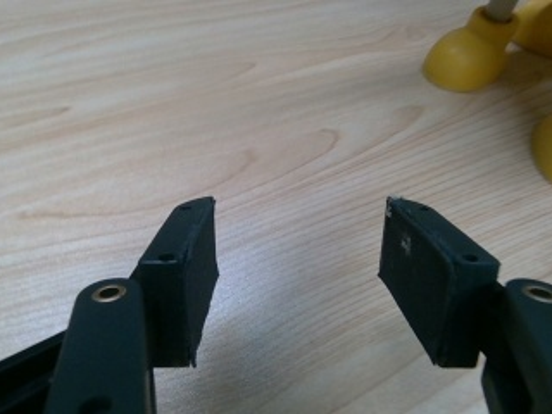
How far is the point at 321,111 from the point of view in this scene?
0.19 metres

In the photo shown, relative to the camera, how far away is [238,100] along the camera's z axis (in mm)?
189

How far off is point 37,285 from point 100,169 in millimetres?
54

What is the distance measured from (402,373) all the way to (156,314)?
0.284 feet

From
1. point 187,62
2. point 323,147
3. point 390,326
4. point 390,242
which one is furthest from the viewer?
point 187,62

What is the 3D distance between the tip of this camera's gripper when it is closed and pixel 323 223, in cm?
4.1

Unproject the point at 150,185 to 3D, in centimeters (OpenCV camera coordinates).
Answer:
(-5.3, -0.9, 15.7)

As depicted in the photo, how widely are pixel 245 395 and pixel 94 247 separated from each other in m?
0.08

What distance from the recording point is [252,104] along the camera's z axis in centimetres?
18.9

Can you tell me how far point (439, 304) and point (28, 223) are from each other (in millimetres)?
147

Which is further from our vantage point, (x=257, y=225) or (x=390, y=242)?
(x=257, y=225)

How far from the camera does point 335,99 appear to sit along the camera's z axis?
195 millimetres

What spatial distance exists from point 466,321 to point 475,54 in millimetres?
170

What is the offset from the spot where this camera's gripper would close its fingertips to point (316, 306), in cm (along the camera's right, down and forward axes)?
(0.9, 2.7, 1.9)

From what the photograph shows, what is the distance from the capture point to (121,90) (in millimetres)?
188

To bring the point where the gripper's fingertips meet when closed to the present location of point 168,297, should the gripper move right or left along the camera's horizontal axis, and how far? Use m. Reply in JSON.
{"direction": "left", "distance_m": 0.027}

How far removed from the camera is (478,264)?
2.78 inches

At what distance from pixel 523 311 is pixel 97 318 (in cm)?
7.0

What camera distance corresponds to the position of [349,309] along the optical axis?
13.2cm

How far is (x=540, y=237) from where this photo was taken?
0.507 feet

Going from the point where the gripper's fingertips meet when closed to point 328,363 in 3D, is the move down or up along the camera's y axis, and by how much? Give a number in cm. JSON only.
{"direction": "down", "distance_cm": 4.3}

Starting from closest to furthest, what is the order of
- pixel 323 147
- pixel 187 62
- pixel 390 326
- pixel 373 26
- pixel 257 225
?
pixel 390 326 < pixel 257 225 < pixel 323 147 < pixel 187 62 < pixel 373 26

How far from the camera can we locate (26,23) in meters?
0.21

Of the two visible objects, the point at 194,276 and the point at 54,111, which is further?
the point at 54,111

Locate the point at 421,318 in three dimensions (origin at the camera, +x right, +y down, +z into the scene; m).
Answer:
(0.032, 0.024, 0.083)

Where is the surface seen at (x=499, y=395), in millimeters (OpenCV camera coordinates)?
(38, 32, 64)

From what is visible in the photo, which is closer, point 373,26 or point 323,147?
point 323,147
